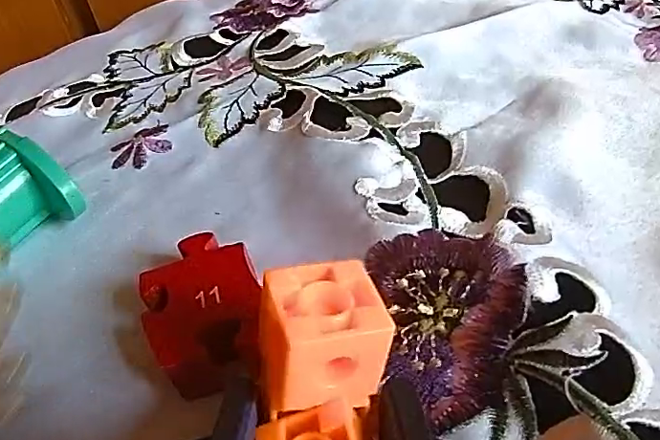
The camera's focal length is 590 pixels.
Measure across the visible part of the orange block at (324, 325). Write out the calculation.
True span ≈ 2.6 cm
Edges: (317, 264), (334, 398)
Apparent span = √((334 − 317)² + (398 − 264)²) = 135 px
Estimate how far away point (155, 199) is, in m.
0.209
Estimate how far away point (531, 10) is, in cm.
25.5
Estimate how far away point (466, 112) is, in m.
0.206
